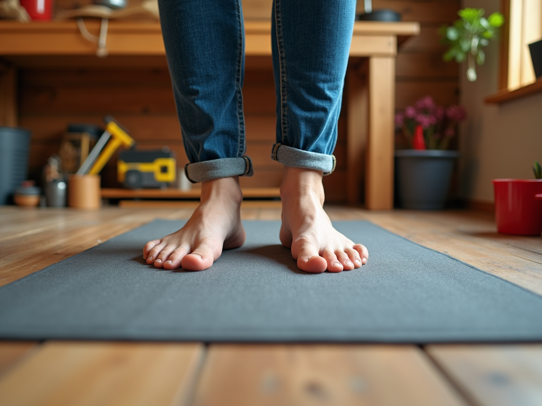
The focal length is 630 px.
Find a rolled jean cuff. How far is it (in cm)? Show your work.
Pixel: (218, 169)
Opposite edges: (184, 173), (251, 165)
Size in pixels = sqrt((251 - 184)**2 + (173 - 165)**2) = 67 px
Real size ~ 12.2 cm
Distance from the camera = focal length * real size / size in pixels = 630 * 12.2 / 67 = 114.7 cm
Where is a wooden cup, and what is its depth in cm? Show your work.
Pixel: (84, 192)
Opposite edges: (74, 175), (94, 209)
Size in pixels = sqrt((94 - 74)**2 + (209 - 175)**2) = 39 px
Real size ~ 13.0 cm
Distance from the camera = focal length * real size / size in pixels = 630 * 13.0 / 39 = 210.0 cm
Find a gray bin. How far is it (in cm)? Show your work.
Pixel: (423, 177)
Opposite edges: (408, 208), (437, 150)
Size in pixels = sqrt((437 - 408)**2 + (208 - 150)**2) = 65 px
Real size ~ 20.5 cm
Distance from the camera = focal length * real size / size in pixels = 630 * 20.5 / 65 = 198.7 cm
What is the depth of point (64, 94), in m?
2.286
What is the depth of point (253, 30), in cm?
190.5
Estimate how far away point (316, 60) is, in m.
1.056
